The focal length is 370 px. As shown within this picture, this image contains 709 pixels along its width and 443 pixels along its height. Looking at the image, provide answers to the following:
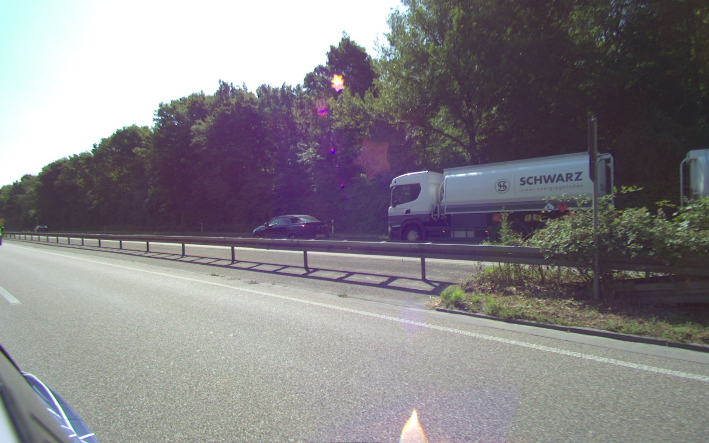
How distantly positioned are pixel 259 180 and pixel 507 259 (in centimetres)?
3497

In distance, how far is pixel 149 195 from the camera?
184 ft

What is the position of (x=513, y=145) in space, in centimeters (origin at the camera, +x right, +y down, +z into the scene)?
(1053, -464, 2358)

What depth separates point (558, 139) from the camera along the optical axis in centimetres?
2205

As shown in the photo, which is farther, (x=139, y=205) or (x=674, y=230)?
(x=139, y=205)

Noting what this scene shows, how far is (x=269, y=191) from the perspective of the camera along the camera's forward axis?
36.8 metres

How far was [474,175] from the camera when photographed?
1587cm

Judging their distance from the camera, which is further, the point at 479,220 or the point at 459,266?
the point at 479,220

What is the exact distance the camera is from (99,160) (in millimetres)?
71388

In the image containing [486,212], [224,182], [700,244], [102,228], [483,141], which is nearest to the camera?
[700,244]

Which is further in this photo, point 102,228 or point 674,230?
point 102,228

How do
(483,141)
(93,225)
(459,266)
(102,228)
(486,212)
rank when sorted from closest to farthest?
(459,266) < (486,212) < (483,141) < (102,228) < (93,225)

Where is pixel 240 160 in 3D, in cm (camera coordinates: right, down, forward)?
(-1270, -685, 4307)

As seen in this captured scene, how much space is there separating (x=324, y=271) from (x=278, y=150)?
28.4m

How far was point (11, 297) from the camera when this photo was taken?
8.02m

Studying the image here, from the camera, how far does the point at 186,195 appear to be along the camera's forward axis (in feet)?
163

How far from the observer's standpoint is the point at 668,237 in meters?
5.14

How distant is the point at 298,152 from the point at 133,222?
40.0m

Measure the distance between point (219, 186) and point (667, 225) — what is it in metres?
45.0

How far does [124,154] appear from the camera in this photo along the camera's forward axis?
229 ft

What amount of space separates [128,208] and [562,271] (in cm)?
7101

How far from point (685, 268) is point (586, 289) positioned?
4.33 ft

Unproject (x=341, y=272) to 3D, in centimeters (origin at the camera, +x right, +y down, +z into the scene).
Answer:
(-22, 139, 1007)
